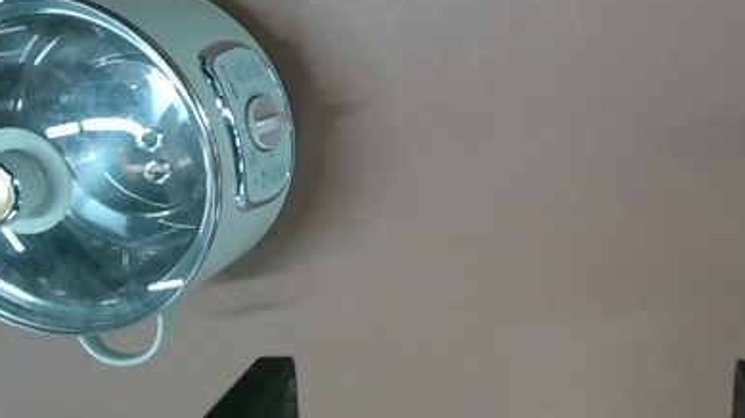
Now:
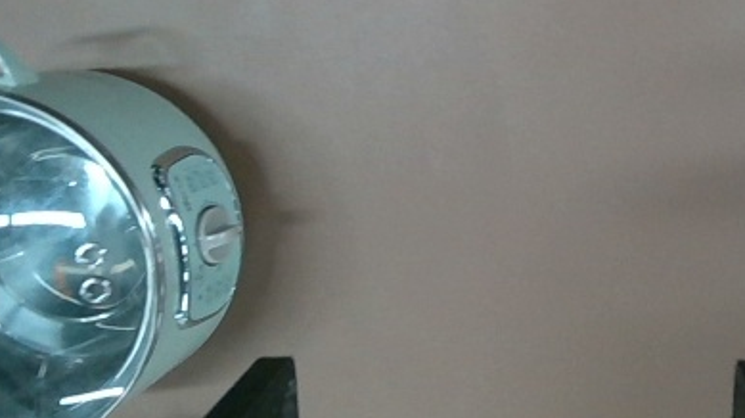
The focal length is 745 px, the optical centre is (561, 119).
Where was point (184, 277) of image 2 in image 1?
[240, 167]
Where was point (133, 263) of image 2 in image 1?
[191, 160]
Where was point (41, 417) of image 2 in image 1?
[124, 297]
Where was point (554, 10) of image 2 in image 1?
out of view
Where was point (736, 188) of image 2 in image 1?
out of view
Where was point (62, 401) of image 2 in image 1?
[143, 283]
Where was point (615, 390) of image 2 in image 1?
[663, 260]
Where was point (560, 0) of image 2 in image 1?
out of view
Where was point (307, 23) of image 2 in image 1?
out of view
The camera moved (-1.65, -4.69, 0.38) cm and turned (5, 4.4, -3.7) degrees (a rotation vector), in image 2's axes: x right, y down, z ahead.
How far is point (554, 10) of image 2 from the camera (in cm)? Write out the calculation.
Same point in image 1: out of view, so can't triangulate
Depth ≈ 57.8 cm
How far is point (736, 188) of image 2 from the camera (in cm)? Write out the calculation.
Same point in image 1: out of view, so can't triangulate
Depth ≈ 59.1 cm
